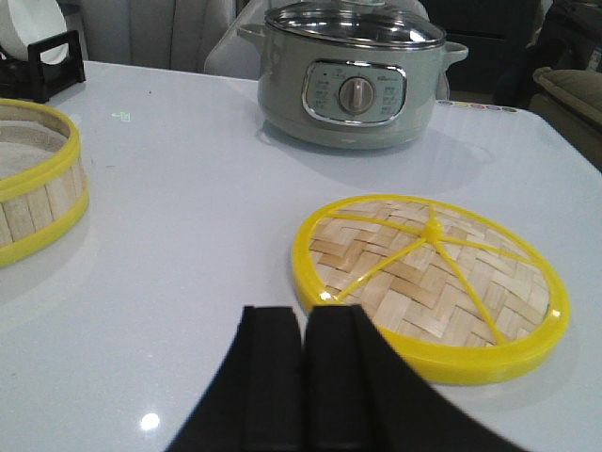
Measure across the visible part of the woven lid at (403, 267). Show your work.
True span ~ 21.5 cm
Opposite edges: (311, 214), (549, 352)
Apparent span = sqrt((549 - 311)**2 + (352 - 214)**2) = 275 px
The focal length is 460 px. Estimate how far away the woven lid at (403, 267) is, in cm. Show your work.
Depth = focal length * true span / apparent span = 460 * 21.5 / 275 = 36.0 cm
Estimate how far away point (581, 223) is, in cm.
50.6
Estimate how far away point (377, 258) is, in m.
0.359
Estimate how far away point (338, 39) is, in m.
0.518
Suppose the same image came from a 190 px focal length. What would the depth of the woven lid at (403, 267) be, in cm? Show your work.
Depth = focal length * true span / apparent span = 190 * 21.5 / 275 = 14.9 cm
